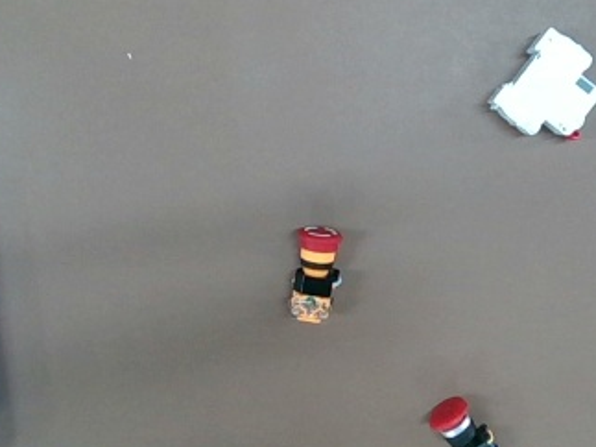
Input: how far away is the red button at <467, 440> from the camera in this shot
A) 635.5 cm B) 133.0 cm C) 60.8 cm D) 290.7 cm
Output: C)
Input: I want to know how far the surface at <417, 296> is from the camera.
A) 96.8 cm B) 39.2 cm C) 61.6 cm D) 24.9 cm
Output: C)
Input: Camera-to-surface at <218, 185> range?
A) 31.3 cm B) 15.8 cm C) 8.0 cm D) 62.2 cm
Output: D)
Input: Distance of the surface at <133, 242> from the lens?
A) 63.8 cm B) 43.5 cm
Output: A)
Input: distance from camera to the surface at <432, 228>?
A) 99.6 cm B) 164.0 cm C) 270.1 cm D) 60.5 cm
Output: D)
